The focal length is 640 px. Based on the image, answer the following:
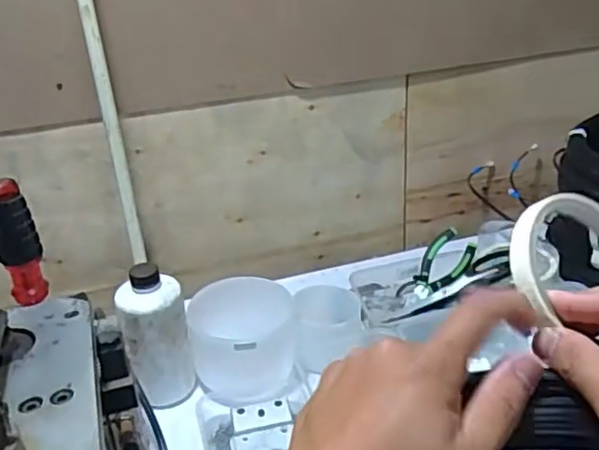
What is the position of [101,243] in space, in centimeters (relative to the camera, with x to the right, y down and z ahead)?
(-29.8, 2.7, 96.6)

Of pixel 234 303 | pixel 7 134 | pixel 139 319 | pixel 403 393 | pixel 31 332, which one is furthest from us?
pixel 7 134

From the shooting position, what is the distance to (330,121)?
99.8 cm

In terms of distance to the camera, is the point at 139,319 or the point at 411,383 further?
the point at 139,319

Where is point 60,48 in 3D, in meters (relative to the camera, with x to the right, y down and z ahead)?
(-0.312, -0.231, 0.837)

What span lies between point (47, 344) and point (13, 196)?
118 millimetres

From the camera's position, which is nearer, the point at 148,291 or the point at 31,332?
the point at 31,332

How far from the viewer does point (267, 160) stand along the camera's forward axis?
100.1cm

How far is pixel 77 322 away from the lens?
1.665 ft

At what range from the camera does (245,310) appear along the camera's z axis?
73.8cm

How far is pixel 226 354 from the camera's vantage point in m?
0.712

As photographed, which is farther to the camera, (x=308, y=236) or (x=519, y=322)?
(x=308, y=236)

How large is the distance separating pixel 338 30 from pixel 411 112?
0.183m

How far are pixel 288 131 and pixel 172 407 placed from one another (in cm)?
45.8

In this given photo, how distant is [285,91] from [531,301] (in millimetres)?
688

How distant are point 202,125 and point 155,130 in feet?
0.227

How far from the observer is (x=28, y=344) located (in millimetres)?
489

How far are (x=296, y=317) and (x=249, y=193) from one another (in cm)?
32.4

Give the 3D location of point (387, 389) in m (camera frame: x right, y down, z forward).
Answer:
(0.041, 0.077, 0.298)

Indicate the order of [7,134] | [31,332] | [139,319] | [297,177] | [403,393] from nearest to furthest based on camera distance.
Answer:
[403,393], [31,332], [139,319], [7,134], [297,177]

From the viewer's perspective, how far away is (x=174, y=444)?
698mm

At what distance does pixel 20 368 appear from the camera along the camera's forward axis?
45.9cm

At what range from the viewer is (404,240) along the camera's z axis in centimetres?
114.1
